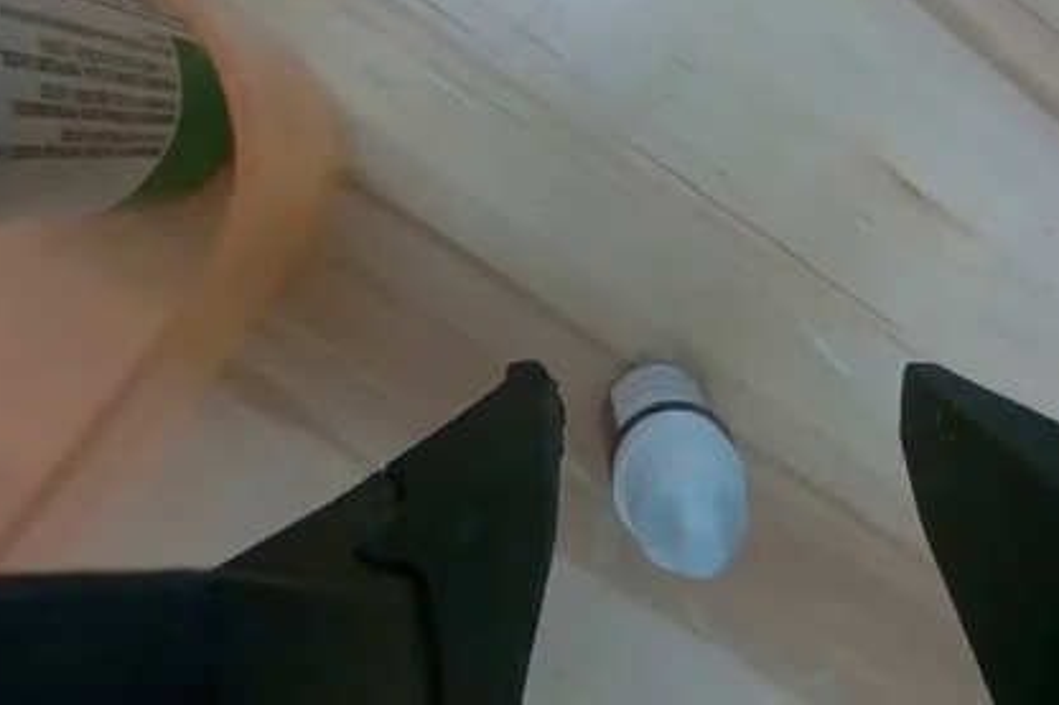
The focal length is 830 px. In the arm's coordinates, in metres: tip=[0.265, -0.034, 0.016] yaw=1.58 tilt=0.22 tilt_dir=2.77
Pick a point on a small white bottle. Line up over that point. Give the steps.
Small white bottle: pixel (673, 469)
Spot straight below the gripper: (699, 329)
Gap right in the picture: about -0.008 m
Gap up in the picture: about -0.010 m
Picture right, in the arm's axes = (cos(yaw), sin(yaw)) = (cos(1.58), sin(1.58)) = (-0.009, 1.000)
Picture up, in the arm's axes = (-sin(yaw), cos(yaw)) = (-1.000, -0.009)
Move = gap right * picture right + gap up * picture up = -0.008 * (-0.009, 1.000) + (-0.010) * (-1.000, -0.009) = (0.010, -0.008) m
Target = tip + move = (0.265, -0.034) + (0.010, -0.008) = (0.275, -0.042) m
Length of the move = sqrt(0.010^2 + (-0.008)^2) = 0.013 m
Lined up before moving (within 0.02 m)? 0.013 < 0.02, so yes
